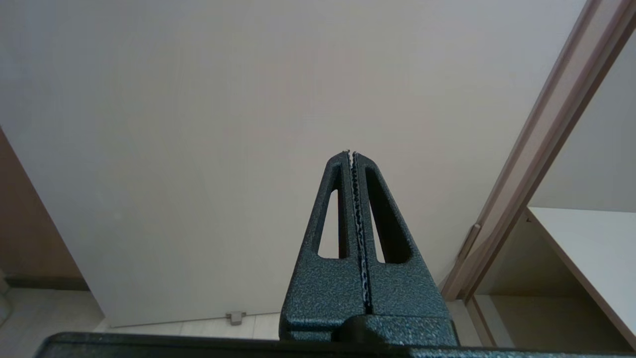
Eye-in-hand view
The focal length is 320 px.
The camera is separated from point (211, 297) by 79.4 centimetres.
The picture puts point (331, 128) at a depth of 52.8 centimetres.
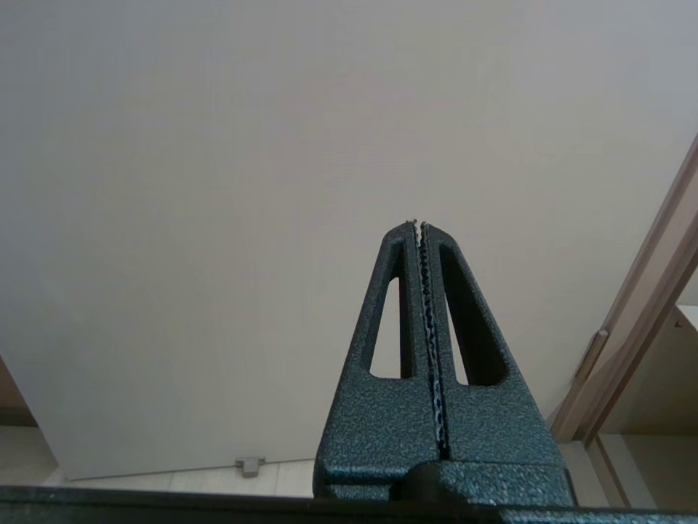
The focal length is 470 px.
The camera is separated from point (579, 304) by 68.8 centimetres.
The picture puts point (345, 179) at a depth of 51.6 centimetres.
